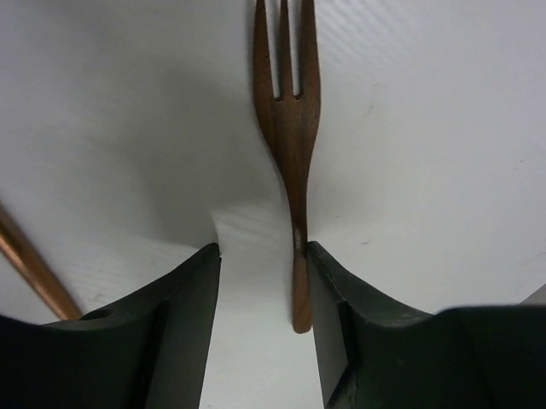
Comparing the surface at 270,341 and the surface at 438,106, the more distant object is the surface at 270,341.
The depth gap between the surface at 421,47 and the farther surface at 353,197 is 3.1 centimetres.
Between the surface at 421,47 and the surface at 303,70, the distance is 4.5 centimetres.
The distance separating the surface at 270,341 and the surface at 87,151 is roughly 14.4 centimetres.
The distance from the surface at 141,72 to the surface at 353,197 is 9.8 centimetres.
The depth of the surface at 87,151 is 12.0 centimetres.
